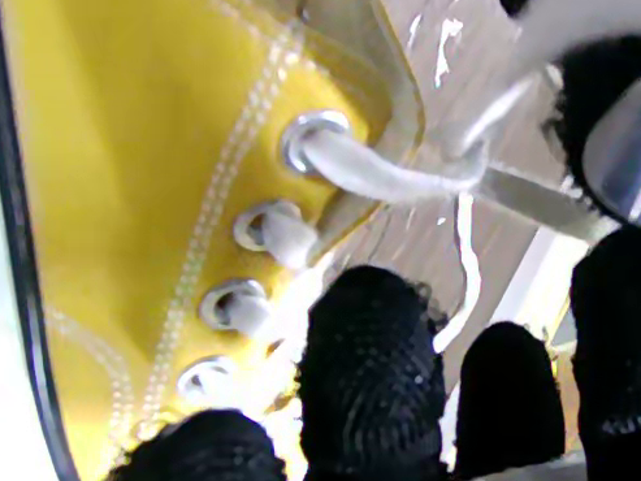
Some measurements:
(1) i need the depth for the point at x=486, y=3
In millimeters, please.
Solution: 348
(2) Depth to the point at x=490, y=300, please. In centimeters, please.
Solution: 50.7
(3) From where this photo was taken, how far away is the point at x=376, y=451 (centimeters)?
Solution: 9.7
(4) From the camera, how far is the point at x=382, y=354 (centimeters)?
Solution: 9.9
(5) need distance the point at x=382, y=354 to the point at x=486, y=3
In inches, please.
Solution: 11.4
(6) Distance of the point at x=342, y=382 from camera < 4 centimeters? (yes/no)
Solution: No.
